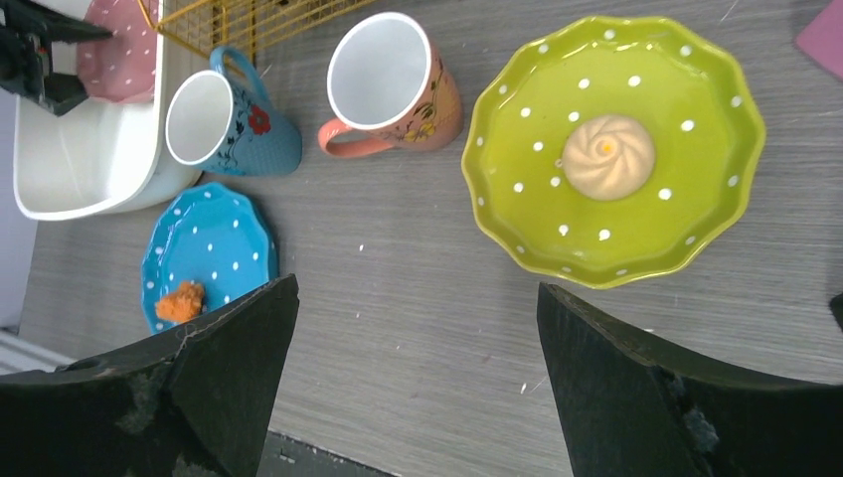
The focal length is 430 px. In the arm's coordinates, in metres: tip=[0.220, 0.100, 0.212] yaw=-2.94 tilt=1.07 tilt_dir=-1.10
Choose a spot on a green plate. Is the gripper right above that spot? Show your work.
Green plate: pixel (630, 67)
Going straight down, the gripper lands at: (535, 292)
Offset right in the image ≈ 0.076 m
Offset up in the image ≈ 0.163 m
Image right, in the arm's axes = (cos(yaw), sin(yaw)) = (cos(-2.94), sin(-2.94)) = (-0.980, -0.200)
Image up, in the arm's axes = (-sin(yaw), cos(yaw)) = (0.200, -0.980)
Move = offset right * image right + offset up * image up = 0.076 * (-0.980, -0.200) + 0.163 * (0.200, -0.980) = (-0.042, -0.175) m
Target = tip + move = (0.220, 0.100) + (-0.042, -0.175) = (0.178, -0.075) m
Length of the move = sqrt((-0.042)^2 + (-0.175)^2) = 0.180 m
Lined up (within 0.02 m)? 0.180 >= 0.02, so no
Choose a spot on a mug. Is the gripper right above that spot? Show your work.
Mug: pixel (394, 96)
Going straight down, the gripper lands at: (535, 292)
Offset right in the image ≈ -0.095 m
Offset up in the image ≈ 0.154 m
Image right, in the arm's axes = (cos(yaw), sin(yaw)) = (cos(-2.94), sin(-2.94)) = (-0.980, -0.200)
Image up, in the arm's axes = (-sin(yaw), cos(yaw)) = (0.200, -0.980)
Move = offset right * image right + offset up * image up = -0.095 * (-0.980, -0.200) + 0.154 * (0.200, -0.980) = (0.124, -0.132) m
Target = tip + move = (0.220, 0.100) + (0.124, -0.132) = (0.344, -0.032) m
Length of the move = sqrt(0.124^2 + (-0.132)^2) = 0.181 m
Lined up (within 0.02 m)? 0.181 >= 0.02, so no
